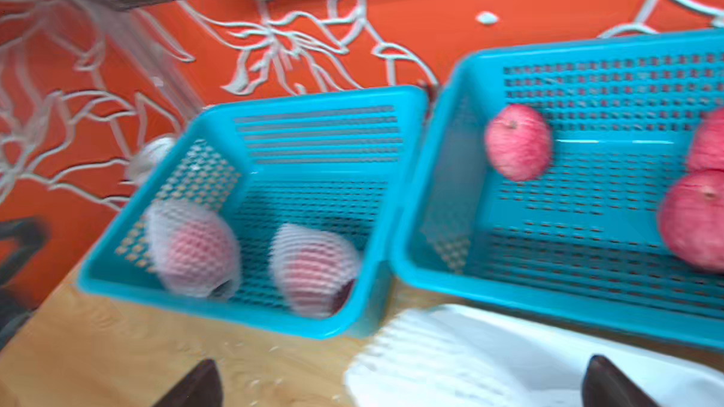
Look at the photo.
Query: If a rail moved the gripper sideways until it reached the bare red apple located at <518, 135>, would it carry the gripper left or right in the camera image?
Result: right
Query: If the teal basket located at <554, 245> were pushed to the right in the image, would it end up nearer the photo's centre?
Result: no
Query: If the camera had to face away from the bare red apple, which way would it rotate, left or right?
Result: left
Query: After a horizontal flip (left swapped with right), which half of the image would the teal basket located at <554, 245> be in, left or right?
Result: left
